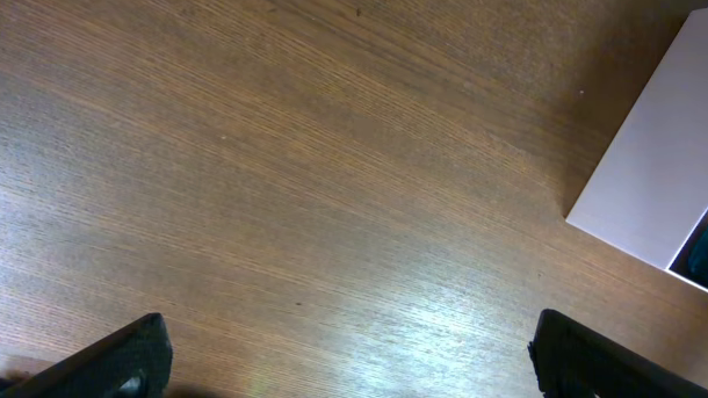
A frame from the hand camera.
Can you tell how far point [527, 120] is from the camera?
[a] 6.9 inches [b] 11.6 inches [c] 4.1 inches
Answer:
b
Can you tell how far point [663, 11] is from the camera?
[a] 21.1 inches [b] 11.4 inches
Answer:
b
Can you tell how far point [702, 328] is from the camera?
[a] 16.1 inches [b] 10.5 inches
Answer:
a
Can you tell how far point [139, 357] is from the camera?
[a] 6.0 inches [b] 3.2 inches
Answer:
b
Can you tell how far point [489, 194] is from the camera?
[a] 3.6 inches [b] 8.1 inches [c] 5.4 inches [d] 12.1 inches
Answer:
d
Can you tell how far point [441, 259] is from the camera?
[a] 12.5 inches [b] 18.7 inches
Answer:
a
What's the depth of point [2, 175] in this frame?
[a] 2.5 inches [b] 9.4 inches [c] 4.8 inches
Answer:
b
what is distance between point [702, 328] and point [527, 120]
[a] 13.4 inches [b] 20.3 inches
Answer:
a
